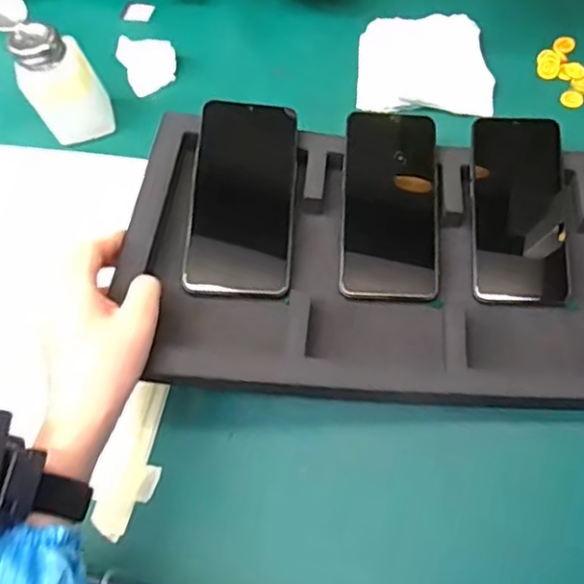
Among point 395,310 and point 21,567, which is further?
point 395,310

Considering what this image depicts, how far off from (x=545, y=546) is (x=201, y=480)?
0.24 metres

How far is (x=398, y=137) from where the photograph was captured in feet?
1.87

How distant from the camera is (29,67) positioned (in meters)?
0.56

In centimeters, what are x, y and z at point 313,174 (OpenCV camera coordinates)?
(2.0, -9.6, 51.1)

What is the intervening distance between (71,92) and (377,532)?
44.7 centimetres

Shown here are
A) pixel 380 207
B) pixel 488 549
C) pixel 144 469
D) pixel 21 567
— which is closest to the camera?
pixel 21 567

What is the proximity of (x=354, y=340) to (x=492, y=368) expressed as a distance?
101 mm

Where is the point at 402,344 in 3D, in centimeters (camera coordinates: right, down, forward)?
(8.2, 3.8, 44.5)

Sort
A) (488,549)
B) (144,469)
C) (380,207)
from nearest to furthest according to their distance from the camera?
(488,549) → (144,469) → (380,207)

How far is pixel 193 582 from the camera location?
0.44m

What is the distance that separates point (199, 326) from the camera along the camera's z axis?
457mm

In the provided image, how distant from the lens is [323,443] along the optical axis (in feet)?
1.53

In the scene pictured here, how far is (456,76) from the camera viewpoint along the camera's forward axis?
59.4 centimetres

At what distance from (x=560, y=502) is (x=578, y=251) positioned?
0.20m

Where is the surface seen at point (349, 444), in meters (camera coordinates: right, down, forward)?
(0.045, 0.111, 0.461)

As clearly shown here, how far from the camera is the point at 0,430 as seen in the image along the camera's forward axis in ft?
1.13

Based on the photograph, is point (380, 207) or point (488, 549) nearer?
point (488, 549)

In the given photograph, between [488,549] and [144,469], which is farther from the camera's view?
[144,469]

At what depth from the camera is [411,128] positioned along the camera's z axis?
56.8 centimetres

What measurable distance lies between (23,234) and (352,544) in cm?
43.3

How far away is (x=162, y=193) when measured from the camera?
1.603ft

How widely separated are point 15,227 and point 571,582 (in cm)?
57.2
